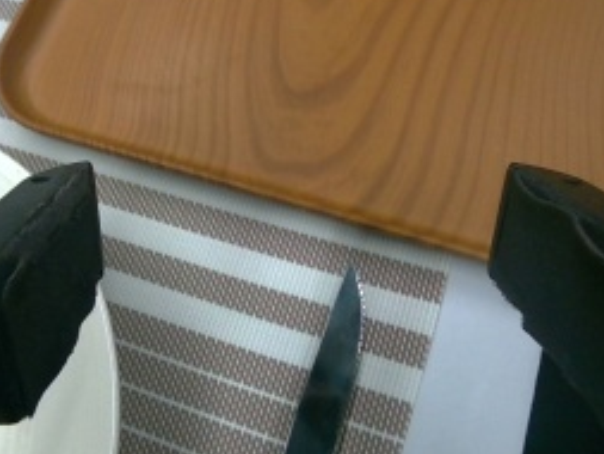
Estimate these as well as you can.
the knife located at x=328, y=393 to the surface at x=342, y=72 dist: 0.121 m
